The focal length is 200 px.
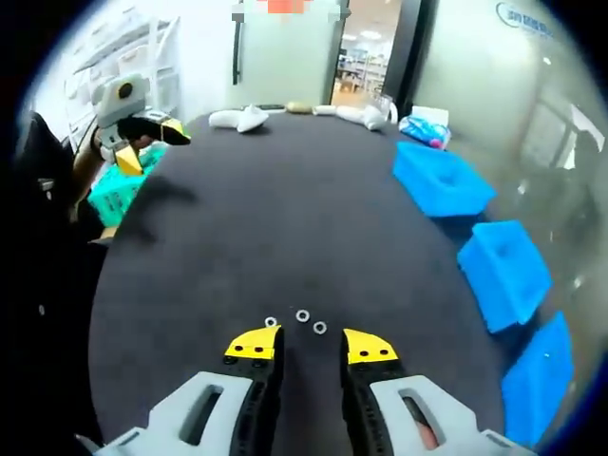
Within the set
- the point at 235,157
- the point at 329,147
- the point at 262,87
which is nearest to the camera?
the point at 235,157

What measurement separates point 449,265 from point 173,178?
38.4 centimetres

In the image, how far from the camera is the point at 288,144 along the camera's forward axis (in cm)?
32.0

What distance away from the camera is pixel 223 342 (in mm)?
121

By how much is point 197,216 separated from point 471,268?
313mm

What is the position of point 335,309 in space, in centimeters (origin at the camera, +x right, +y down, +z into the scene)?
(1.8, 5.9, 15.1)

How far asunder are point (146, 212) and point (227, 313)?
17.8 centimetres

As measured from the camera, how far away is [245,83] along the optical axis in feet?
3.861

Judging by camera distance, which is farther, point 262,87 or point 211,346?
point 262,87

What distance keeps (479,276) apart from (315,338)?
0.606 feet

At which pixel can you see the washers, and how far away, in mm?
(302, 315), 145 mm

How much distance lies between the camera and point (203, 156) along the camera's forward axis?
27.8cm

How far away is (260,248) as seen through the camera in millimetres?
179

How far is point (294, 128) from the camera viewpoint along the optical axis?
0.376 m

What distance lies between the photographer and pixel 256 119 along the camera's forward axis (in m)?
0.325

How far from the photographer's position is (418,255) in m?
0.196

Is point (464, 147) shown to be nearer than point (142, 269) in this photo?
No

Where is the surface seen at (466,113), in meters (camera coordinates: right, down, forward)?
(0.412, -0.325, 0.347)
